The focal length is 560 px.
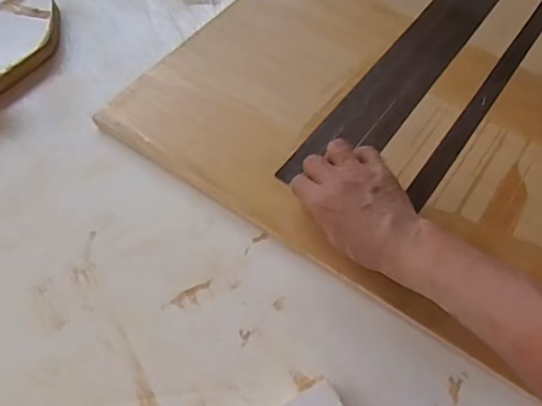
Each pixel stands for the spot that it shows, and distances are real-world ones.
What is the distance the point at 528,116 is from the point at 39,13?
0.572m

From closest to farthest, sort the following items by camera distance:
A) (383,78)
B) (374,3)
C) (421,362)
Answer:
1. (421,362)
2. (383,78)
3. (374,3)

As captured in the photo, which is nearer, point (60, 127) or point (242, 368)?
point (242, 368)

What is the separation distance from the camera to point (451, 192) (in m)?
0.529

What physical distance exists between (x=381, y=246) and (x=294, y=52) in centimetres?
29.5

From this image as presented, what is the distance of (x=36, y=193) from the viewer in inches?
22.31

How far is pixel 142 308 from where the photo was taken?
1.668 ft

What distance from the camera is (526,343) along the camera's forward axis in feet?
1.079

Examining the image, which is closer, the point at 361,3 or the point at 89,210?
the point at 89,210

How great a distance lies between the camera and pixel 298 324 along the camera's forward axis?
1.599ft

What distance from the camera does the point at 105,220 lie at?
551 millimetres

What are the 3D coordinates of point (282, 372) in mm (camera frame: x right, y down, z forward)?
(12, 139, 472)

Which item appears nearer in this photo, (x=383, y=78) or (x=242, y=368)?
(x=242, y=368)

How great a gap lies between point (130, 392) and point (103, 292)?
91mm

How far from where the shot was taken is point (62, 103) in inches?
24.45

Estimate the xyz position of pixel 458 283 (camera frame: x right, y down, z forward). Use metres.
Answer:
(0.130, 0.056, 0.375)

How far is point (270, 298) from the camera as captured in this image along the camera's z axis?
0.503 meters

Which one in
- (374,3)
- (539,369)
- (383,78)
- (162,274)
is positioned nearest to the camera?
(539,369)

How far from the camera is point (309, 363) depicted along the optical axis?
47.3 centimetres

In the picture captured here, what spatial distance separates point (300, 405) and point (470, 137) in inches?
12.36

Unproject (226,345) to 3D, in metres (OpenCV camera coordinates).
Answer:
(-0.035, 0.119, 0.488)

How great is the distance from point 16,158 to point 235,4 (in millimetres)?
300

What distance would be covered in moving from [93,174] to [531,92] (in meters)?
0.476
